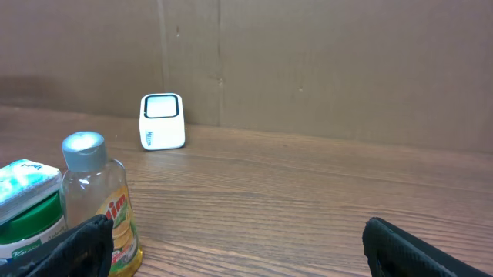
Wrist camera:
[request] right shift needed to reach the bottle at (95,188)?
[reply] nope
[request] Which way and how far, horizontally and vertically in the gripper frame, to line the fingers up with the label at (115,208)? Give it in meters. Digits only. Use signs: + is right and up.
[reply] [-0.119, -0.084]
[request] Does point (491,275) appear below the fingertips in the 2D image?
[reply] yep
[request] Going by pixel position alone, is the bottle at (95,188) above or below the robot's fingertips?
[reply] above
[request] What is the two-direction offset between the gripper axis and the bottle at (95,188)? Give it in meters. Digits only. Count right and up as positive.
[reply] [-0.129, -0.058]
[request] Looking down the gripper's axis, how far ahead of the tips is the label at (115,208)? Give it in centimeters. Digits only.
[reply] 10.9
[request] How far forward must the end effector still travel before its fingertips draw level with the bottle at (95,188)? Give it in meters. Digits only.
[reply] 0.103
